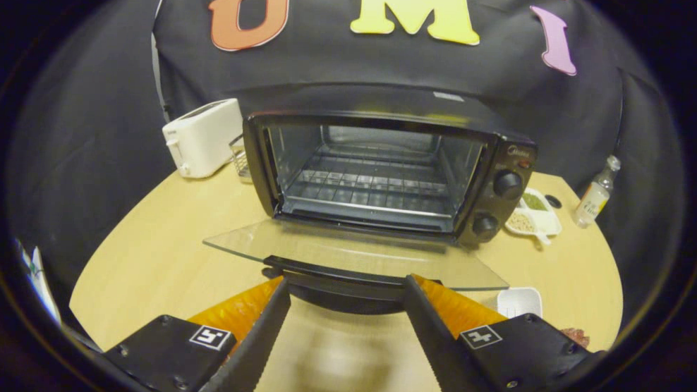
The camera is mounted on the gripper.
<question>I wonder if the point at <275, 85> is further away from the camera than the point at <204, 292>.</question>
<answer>Yes</answer>
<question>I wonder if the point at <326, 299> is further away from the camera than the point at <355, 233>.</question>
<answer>No</answer>
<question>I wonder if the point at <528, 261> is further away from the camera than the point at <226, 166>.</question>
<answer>No</answer>
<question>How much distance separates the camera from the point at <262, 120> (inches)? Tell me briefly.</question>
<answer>9.3 inches, roughly.</answer>
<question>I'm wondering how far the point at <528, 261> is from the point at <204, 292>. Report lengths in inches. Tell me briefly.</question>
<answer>Roughly 19.1 inches.</answer>
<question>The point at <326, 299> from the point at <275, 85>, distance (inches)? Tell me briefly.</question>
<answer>About 25.2 inches, straight-line.</answer>
